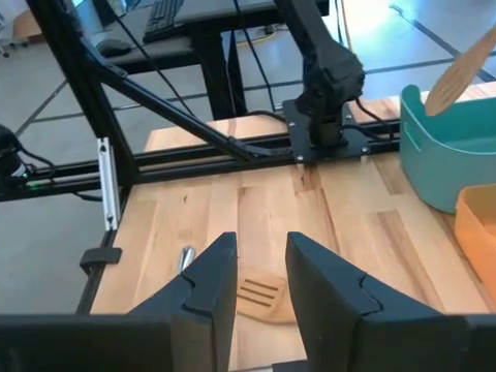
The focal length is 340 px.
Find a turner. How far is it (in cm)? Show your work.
Pixel: (262, 290)
Edges: (266, 273), (266, 321)
Apparent span = 321 − 273 = 48 px
Actual span ≈ 6.1 cm
Distance from the camera = focal length × actual span / apparent span = 340 × 6.1 / 48 = 43.2 cm
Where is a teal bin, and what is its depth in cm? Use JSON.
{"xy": [495, 141], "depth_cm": 54.1}
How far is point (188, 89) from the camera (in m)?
2.793
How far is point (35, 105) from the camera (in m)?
3.162
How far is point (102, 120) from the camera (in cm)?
53.4
